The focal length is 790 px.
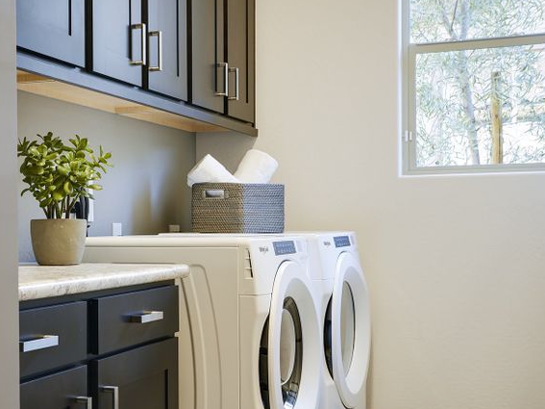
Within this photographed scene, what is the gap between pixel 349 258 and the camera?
133 inches

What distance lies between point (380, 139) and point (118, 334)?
2119 millimetres

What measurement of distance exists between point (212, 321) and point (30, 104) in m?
0.99

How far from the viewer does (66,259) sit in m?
2.29

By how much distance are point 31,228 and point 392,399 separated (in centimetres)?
215

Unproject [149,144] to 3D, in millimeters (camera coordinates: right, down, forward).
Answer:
(-563, -273, 3579)

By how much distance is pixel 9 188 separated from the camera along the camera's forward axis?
3.78ft

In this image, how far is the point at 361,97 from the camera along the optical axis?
3.85m

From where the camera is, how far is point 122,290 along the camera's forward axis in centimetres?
208

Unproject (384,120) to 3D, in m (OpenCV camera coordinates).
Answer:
(0.53, -0.40, 3.82)

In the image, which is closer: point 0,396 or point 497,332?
point 0,396

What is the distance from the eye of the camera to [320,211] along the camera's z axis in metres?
3.90

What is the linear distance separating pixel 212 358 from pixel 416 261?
1.59 meters

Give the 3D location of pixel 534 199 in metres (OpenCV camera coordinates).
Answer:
(1.16, -0.02, 3.62)

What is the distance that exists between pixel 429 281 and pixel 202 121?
1317 millimetres

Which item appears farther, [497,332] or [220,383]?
[497,332]

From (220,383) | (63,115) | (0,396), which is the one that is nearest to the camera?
(0,396)

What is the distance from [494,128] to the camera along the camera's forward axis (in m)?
3.79

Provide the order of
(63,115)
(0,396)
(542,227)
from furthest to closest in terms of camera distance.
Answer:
1. (542,227)
2. (63,115)
3. (0,396)

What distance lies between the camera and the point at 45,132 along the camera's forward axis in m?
2.76

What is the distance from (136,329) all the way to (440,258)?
6.50 feet

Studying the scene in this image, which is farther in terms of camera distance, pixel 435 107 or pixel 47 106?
pixel 435 107

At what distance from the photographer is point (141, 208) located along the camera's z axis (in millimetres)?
3498
